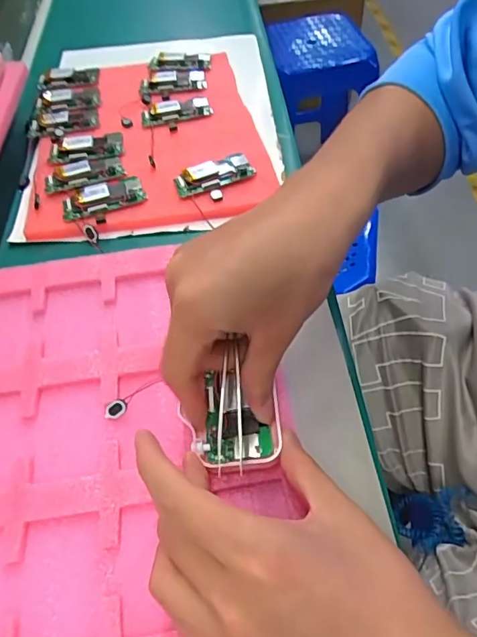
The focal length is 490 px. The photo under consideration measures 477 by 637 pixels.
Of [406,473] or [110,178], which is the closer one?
[110,178]

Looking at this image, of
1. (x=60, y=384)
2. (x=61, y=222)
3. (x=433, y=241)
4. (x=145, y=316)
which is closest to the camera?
(x=60, y=384)

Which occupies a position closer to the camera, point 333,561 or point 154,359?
point 333,561

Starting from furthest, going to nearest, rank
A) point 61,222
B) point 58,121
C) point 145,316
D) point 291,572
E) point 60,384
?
point 58,121, point 61,222, point 145,316, point 60,384, point 291,572

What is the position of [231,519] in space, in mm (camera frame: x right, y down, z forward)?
(-3, 85, 207)

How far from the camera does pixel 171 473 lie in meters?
0.227

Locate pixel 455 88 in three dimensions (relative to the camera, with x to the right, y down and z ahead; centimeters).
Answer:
(14.8, -15.7, 33.1)

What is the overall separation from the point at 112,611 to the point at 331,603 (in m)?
0.123

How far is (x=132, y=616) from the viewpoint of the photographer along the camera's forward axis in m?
0.247

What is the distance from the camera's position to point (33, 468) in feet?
0.966

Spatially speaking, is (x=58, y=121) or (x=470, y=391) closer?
(x=470, y=391)

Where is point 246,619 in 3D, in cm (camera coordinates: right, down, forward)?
(0.3, 12.0, 19.5)

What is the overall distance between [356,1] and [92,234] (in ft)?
4.683

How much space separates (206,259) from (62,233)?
221 mm

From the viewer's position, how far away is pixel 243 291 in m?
0.244

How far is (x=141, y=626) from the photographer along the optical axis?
0.243 m

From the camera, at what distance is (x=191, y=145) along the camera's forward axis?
0.477m

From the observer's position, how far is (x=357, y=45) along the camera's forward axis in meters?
1.184

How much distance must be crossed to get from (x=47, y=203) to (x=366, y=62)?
3.356 ft

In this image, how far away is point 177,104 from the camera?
507mm

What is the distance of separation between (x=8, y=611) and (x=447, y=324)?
0.401 metres

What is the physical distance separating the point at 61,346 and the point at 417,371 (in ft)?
1.076

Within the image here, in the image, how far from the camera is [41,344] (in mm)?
346
